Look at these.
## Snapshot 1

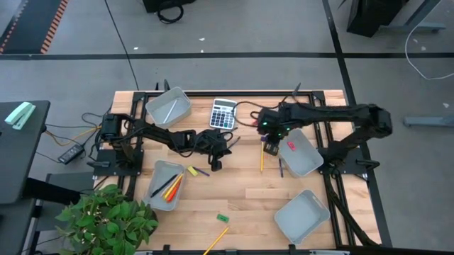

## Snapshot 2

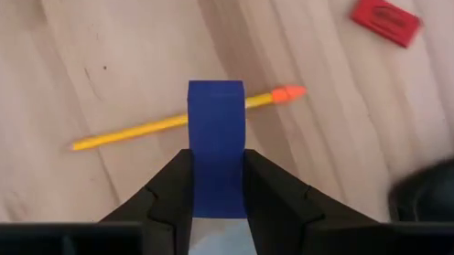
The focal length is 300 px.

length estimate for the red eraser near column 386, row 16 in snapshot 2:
49 millimetres
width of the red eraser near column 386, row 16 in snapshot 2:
22 millimetres
